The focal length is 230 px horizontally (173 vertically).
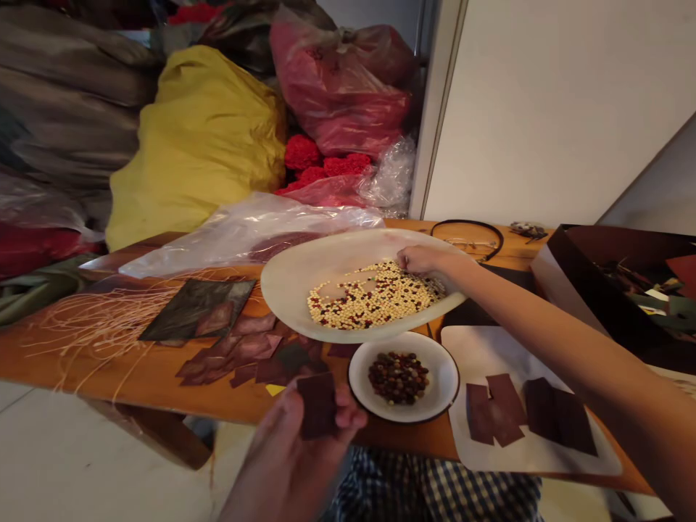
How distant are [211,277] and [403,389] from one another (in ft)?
1.40

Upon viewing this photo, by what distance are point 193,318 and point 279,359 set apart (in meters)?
0.18

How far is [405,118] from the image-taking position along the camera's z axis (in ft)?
2.26

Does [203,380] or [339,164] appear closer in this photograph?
[203,380]

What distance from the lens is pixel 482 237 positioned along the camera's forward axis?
0.55m

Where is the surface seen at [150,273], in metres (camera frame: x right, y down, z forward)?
(-0.385, 0.033, 0.509)

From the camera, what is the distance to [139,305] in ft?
1.39

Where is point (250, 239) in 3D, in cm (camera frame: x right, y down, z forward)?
(-23.4, -6.8, 59.8)

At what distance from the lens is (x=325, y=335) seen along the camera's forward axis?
9.49 inches

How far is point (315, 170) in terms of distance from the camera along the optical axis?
81.5cm

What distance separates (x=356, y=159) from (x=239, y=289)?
65.1 cm

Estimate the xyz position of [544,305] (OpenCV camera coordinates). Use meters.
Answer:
(0.192, 0.058, 0.199)

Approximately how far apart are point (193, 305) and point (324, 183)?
611mm

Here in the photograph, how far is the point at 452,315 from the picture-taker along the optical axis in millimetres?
360

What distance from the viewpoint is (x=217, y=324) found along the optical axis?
363 millimetres

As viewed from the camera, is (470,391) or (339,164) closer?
(470,391)

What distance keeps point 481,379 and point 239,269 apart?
1.573 ft

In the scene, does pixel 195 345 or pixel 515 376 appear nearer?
pixel 515 376

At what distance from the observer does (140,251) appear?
0.59 meters

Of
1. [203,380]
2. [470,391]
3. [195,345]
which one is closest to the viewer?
[470,391]

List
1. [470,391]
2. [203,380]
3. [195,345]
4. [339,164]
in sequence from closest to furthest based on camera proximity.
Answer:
[470,391]
[203,380]
[195,345]
[339,164]

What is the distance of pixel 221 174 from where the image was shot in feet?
2.55

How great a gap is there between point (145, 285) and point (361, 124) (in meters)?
0.77
